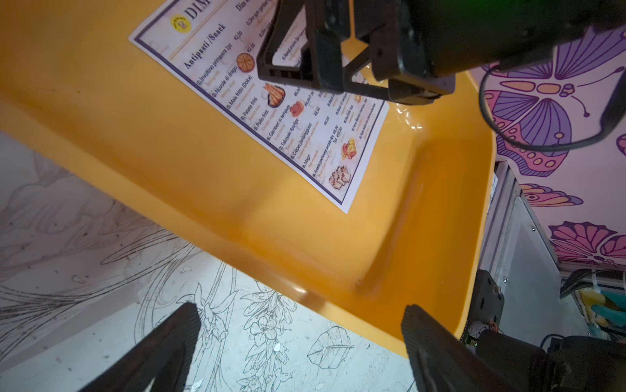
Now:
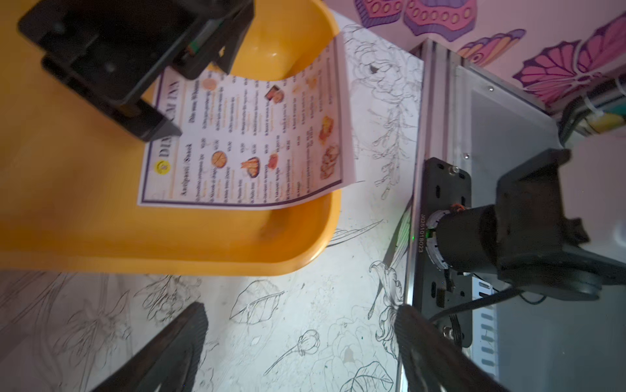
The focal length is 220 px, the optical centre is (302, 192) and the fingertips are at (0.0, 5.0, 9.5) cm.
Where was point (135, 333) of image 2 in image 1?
[230, 338]
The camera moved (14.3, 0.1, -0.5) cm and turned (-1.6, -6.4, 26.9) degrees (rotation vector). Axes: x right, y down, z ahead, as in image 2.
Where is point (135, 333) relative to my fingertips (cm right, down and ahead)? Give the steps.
In image 1: (230, 338)
Lens distortion: small
With the camera's turn undone = (230, 338) rotated by (1.6, 6.4, -26.9) degrees = (326, 338)
Disparity in x = 326 − 135 = 191 px
Pixels from centre = 326 − 302 = 24 px
Depth = (focal length × move right − pixels from centre × move ahead) ÷ disparity = (220 × 14.3 − 24 × (-0.5)) ÷ 191 = (3146 − (-12)) ÷ 191 = 3158 ÷ 191 = 16.5 cm
Right of the camera ≈ -12.5 cm
Down from the camera ≈ 9.9 cm
From the fingertips = (right, down, depth) − fingertips = (-12.5, 9.9, 16.5) − (0.0, 5.0, 9.5) = (-12.5, 4.9, 7.0) cm
Between the fingers? no
